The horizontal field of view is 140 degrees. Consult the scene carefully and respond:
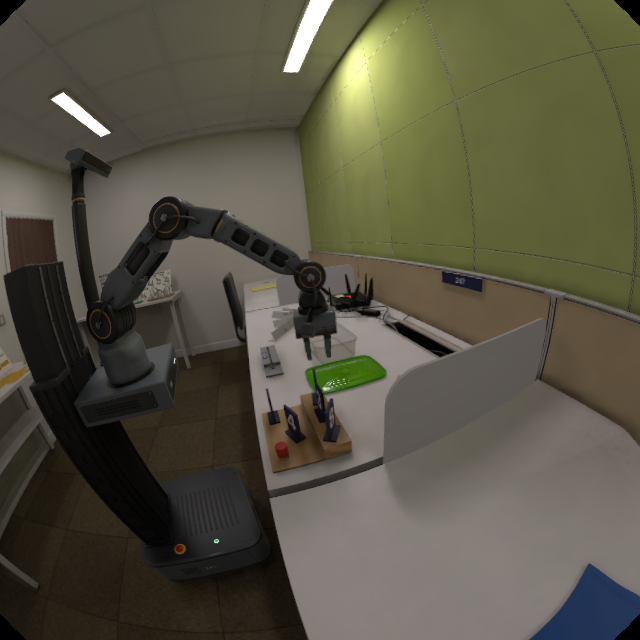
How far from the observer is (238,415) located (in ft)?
5.933

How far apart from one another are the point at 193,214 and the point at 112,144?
2.791m

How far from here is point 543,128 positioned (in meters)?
0.402

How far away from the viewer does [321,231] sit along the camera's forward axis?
8.433 feet

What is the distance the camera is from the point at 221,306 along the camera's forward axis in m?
2.959

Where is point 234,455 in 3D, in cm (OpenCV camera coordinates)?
(-52.8, 83.7, 141.1)

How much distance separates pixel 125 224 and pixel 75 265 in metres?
0.830

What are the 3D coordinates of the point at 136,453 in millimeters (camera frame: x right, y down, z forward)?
(-694, 505, 729)

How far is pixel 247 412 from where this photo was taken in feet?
6.038

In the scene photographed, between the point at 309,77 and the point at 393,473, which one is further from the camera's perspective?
the point at 309,77

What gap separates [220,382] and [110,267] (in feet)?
6.558

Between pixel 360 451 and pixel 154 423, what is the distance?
193.5cm

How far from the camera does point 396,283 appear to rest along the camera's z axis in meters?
1.377

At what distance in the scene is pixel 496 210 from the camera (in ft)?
2.271

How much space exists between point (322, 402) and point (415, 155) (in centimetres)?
113.4

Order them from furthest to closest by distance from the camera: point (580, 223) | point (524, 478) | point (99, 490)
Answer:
point (99, 490)
point (580, 223)
point (524, 478)

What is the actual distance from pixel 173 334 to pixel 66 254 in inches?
67.74

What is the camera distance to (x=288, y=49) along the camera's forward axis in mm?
1085

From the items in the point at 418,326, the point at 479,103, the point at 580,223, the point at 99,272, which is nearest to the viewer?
the point at 580,223

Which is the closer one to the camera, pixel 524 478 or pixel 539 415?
pixel 524 478

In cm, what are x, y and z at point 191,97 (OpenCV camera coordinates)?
(-109.2, -189.1, 146.1)

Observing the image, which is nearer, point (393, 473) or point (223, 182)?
point (393, 473)

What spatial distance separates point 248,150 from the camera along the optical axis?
99.58 inches
